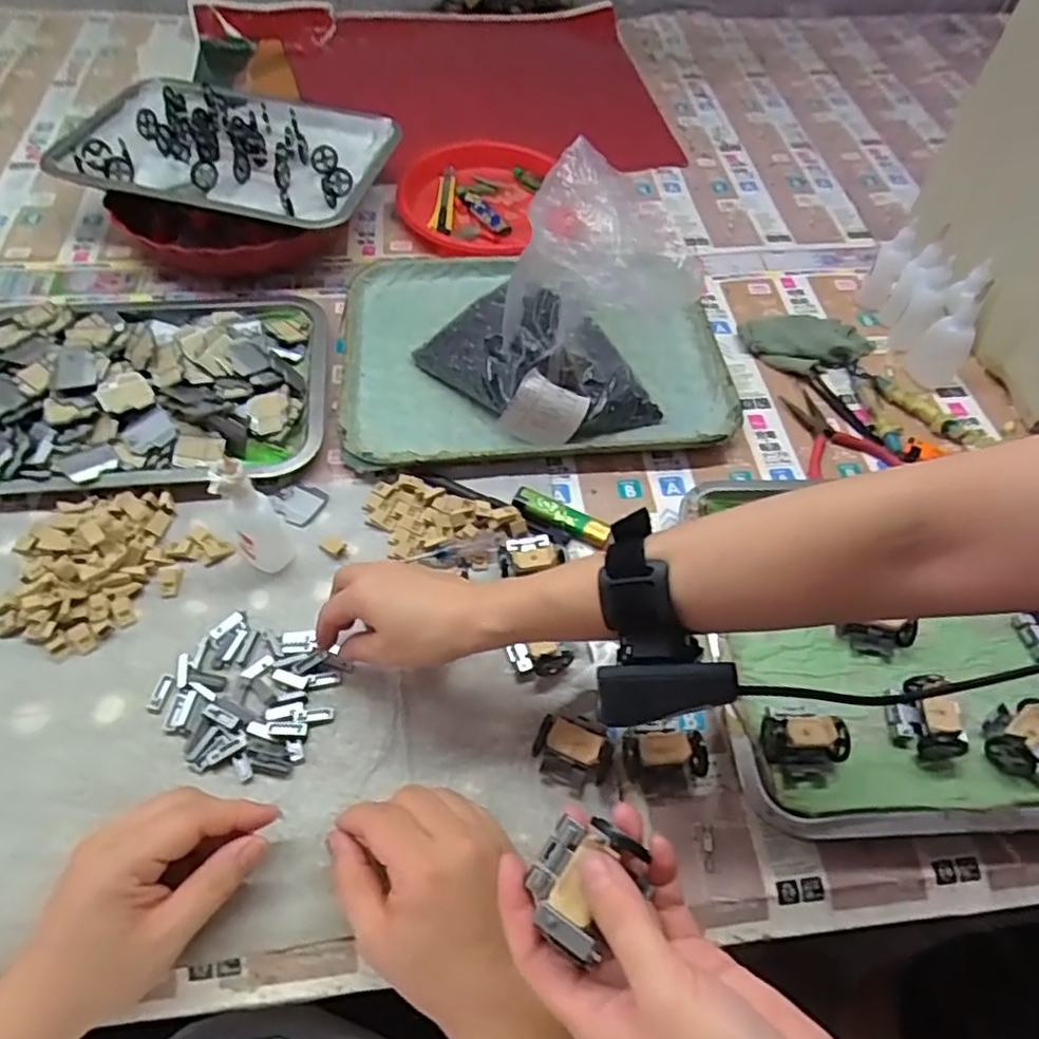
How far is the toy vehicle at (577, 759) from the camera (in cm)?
41.3
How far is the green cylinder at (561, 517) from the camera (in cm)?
52.5
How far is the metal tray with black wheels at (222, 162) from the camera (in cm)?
69.6
